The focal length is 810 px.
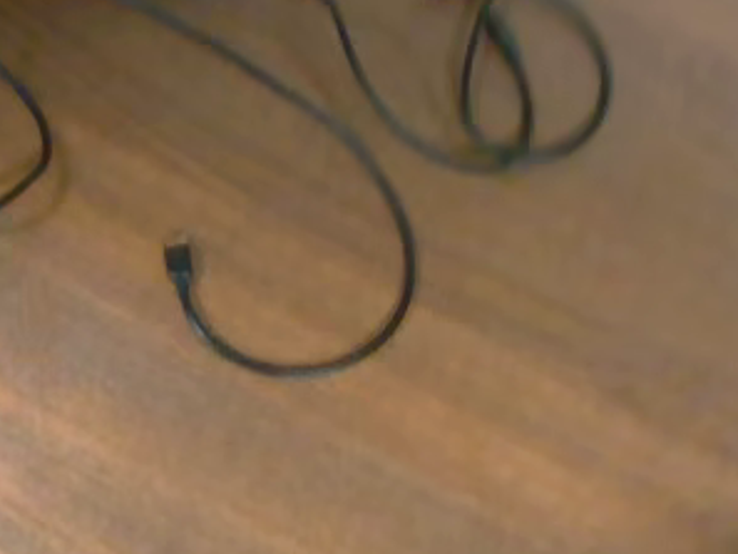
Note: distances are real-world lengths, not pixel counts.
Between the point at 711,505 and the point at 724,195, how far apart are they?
0.206 metres

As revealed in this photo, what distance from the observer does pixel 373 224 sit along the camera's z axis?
1.688 feet

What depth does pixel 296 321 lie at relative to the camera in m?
0.483

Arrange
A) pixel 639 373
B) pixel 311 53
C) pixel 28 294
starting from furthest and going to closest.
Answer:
pixel 311 53 → pixel 639 373 → pixel 28 294

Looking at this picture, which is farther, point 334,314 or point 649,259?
point 649,259

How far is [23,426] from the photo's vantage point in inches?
17.17

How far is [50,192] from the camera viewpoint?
1.610 ft

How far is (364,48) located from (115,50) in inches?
6.58

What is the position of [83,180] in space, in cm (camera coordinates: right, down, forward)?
(-18.0, -6.1, 49.7)

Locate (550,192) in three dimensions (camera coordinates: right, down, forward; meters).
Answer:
(0.116, -0.054, 0.542)

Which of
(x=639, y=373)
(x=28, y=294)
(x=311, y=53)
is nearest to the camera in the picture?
(x=28, y=294)

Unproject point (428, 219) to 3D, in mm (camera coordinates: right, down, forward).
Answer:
(36, -36, 522)

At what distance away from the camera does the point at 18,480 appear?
425 millimetres

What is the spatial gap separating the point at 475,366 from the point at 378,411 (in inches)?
2.59

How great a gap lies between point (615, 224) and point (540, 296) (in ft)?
0.243

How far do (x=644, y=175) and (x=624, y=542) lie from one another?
240 mm

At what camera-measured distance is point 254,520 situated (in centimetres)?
43.6

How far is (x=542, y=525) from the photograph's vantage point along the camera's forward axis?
45.9cm

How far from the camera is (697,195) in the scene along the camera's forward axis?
0.557 meters

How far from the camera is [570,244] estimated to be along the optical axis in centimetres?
52.9

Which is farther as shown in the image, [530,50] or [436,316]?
[530,50]

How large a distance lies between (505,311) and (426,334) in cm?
5.2

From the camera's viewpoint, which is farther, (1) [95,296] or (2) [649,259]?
(2) [649,259]
